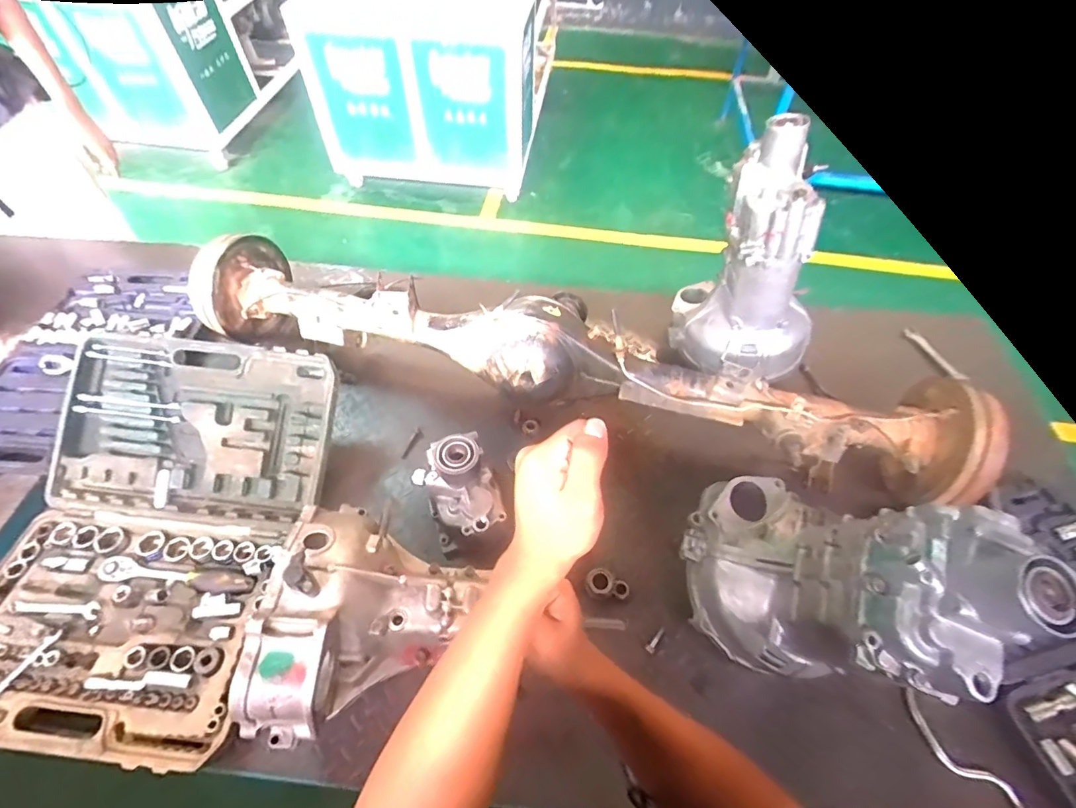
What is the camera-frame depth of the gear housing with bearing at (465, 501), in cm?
82.0
